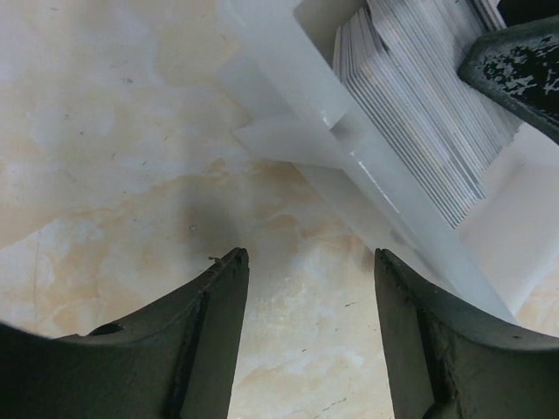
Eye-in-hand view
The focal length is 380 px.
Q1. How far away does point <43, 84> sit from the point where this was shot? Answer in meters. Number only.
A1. 0.127

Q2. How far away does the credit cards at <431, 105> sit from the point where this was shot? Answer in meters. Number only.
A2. 0.093

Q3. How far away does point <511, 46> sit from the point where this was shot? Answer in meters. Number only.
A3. 0.081

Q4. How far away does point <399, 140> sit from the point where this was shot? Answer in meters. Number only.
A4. 0.092

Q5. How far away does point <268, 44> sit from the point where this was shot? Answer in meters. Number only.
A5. 0.071

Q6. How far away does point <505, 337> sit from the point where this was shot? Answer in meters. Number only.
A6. 0.064

